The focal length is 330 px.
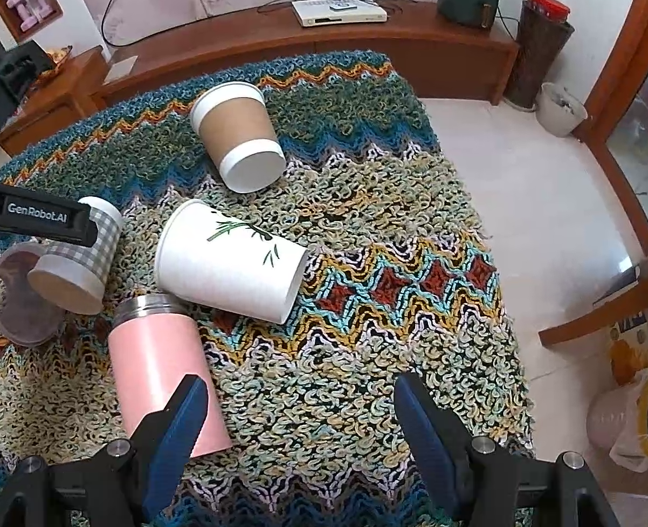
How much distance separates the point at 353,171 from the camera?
0.942 feet

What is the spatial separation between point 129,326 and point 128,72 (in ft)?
4.201

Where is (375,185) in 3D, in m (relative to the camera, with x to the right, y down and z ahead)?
(0.045, -0.068, 0.282)

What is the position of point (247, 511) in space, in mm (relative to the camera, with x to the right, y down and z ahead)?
(-50, 168, 177)

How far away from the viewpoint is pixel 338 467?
189mm

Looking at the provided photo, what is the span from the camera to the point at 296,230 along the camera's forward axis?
26.6 cm

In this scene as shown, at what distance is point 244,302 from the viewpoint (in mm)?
195

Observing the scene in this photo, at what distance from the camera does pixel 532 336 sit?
0.880 metres

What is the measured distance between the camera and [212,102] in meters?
0.247

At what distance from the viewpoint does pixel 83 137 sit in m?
0.351

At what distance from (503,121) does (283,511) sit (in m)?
1.636

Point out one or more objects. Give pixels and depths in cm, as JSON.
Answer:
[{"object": "brown-sleeved paper cup", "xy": [239, 141], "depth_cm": 24.0}]

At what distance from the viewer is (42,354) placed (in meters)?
0.222

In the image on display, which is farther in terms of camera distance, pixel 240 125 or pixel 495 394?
pixel 240 125

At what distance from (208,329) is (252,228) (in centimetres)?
8.5

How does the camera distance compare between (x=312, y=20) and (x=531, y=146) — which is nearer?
(x=312, y=20)

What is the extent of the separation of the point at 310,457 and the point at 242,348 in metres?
0.091

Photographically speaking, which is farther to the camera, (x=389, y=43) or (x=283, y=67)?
(x=389, y=43)
